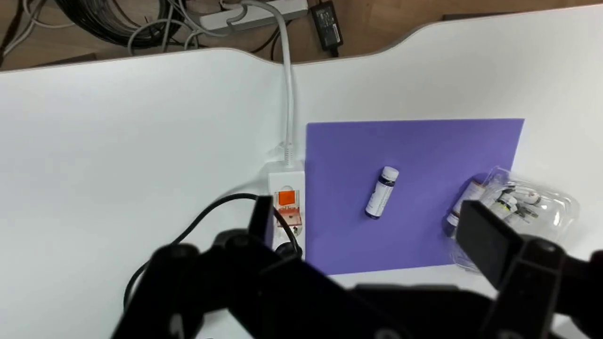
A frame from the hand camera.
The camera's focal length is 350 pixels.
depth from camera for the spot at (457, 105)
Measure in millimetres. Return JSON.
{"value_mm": 485}
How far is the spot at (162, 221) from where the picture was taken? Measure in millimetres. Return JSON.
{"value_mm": 486}
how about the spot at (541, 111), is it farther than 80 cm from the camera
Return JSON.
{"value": false}
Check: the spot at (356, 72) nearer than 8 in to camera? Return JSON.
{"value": false}
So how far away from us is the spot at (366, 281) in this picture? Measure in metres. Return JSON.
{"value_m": 0.589}
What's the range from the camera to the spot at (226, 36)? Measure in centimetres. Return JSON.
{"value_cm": 116.2}
